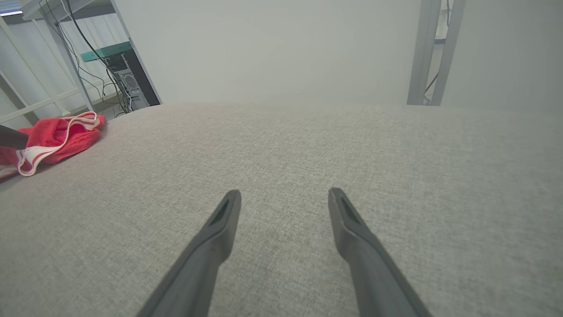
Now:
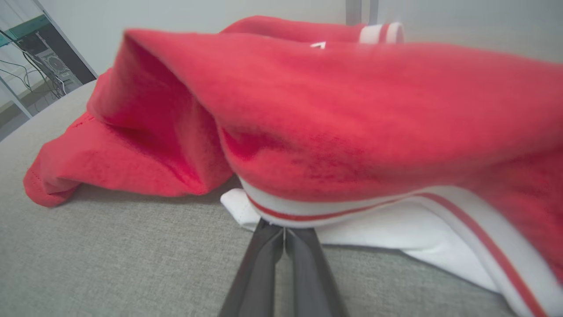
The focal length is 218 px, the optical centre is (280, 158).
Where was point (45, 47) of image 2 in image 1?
[126, 67]
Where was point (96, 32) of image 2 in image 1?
[168, 62]
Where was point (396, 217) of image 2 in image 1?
out of view
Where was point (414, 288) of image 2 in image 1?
out of view
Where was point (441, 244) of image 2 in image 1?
out of view
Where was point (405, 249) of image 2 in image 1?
out of view
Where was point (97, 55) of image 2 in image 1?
[164, 81]
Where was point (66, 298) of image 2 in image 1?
out of view
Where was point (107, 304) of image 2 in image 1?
out of view
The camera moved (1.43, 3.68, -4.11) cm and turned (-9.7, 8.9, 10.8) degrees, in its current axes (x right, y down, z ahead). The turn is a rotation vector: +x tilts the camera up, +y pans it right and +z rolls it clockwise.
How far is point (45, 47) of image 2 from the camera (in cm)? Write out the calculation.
In image 1: (126, 67)
Lens distortion: too large to triangulate
Depth by eye ≈ 94.0 cm
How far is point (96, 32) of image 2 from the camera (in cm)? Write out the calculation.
In image 1: (168, 62)
Lens distortion: too large to triangulate
Depth by eye ≈ 68.1 cm
